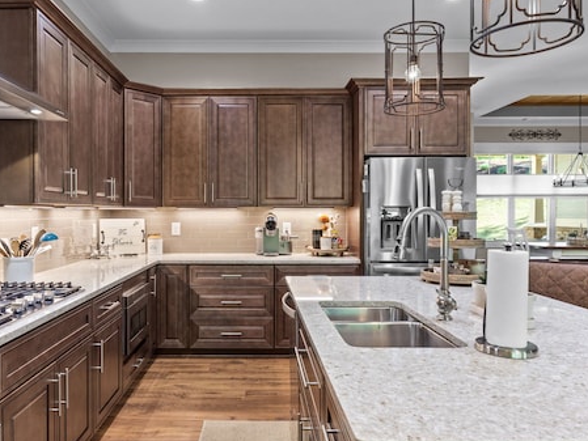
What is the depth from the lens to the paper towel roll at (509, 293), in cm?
124.6
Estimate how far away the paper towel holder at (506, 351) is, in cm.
125.9
